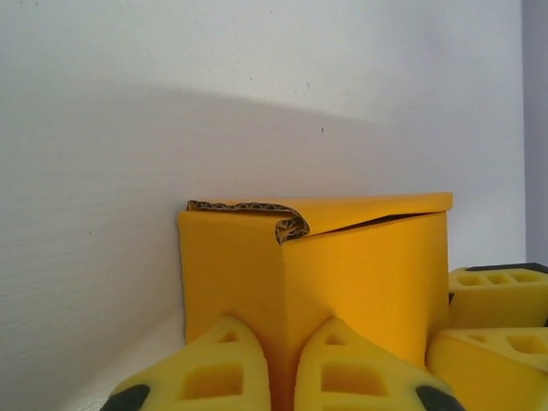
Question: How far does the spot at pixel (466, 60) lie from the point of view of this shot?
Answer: 30.8 centimeters

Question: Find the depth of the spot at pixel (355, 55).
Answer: 17.9 centimeters

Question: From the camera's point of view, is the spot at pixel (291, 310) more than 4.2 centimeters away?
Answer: yes

